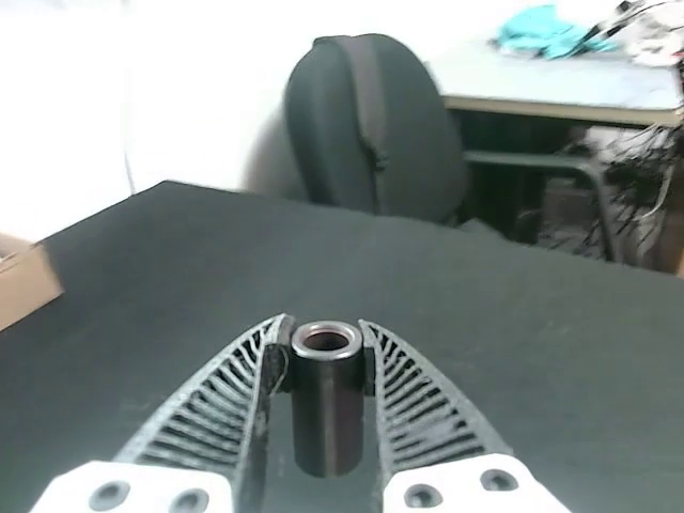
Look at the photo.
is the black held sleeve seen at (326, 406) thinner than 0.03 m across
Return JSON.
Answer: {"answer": true}
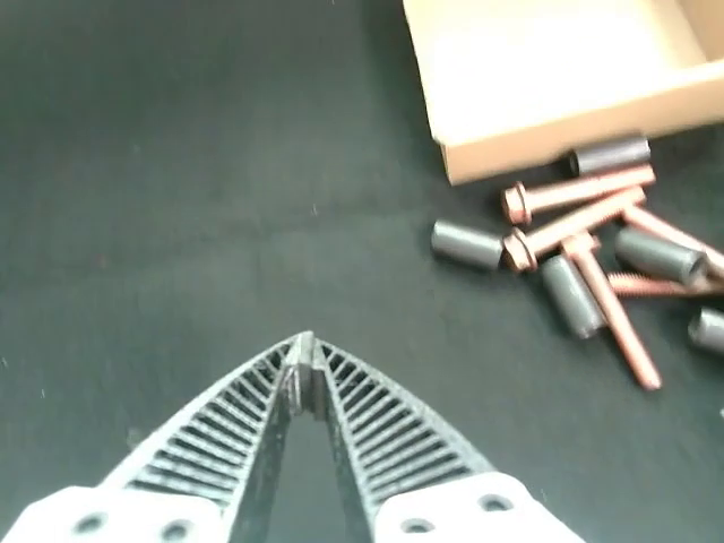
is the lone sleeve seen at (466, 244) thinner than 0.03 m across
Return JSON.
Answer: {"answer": true}
